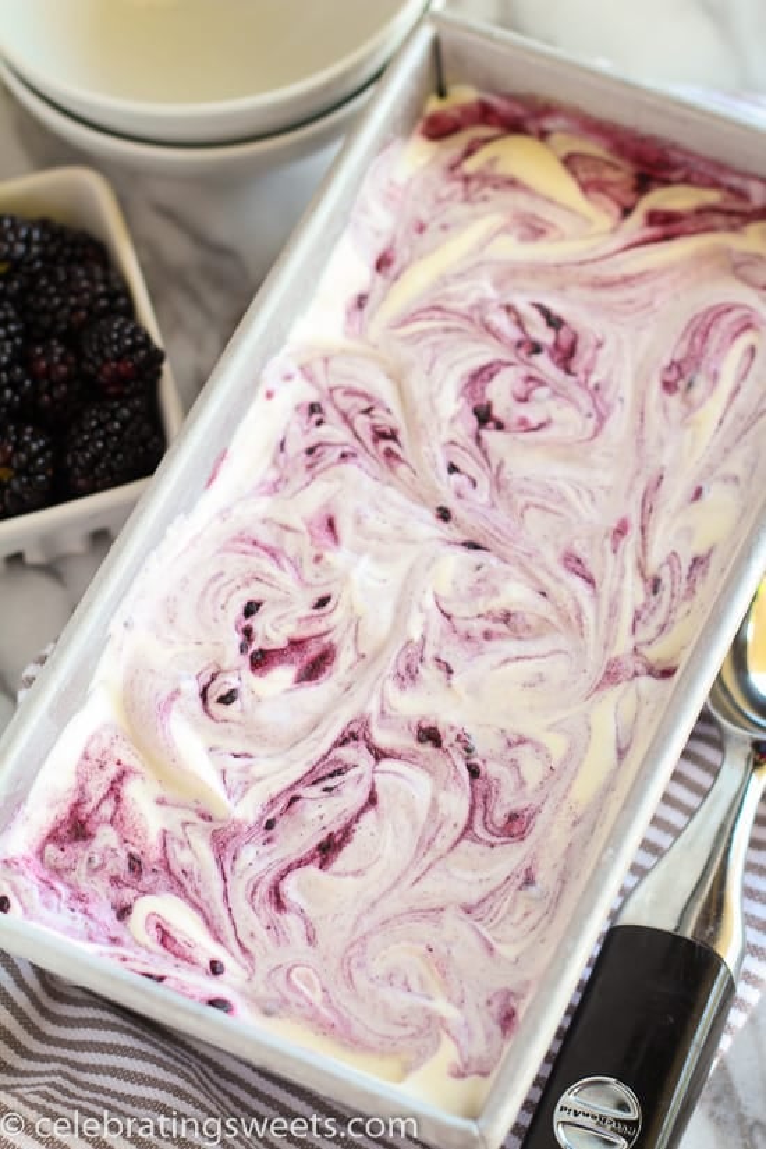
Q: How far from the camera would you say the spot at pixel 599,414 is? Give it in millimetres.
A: About 605 mm from the camera.
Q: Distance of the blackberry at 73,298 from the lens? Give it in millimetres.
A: 636 mm.
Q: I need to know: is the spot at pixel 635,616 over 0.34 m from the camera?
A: Yes
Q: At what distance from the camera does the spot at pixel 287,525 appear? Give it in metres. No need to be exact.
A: It's roughly 0.60 m from the lens.
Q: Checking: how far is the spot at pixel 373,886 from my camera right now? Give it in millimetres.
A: It's 560 mm away.
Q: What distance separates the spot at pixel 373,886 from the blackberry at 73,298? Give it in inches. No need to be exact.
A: That's roughly 7 in.
